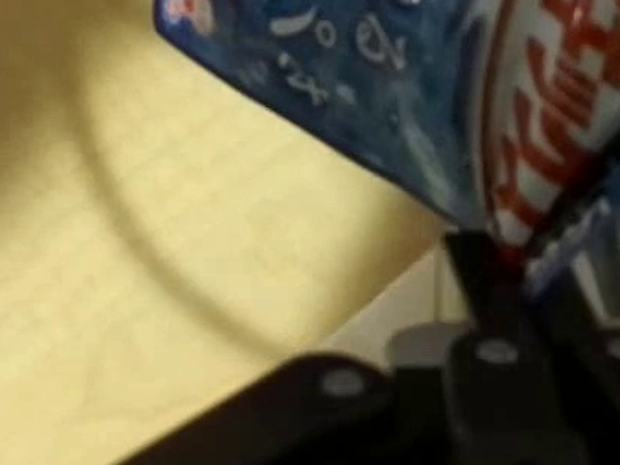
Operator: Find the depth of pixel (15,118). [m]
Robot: 0.287 m.
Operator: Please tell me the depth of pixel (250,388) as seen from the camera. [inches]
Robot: 4.8 in.
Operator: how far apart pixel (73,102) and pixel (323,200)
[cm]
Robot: 6.8 cm.
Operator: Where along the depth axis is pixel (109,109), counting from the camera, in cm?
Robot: 28.1 cm.
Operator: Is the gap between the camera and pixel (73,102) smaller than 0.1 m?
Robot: No.
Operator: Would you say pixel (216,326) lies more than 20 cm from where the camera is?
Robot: Yes.
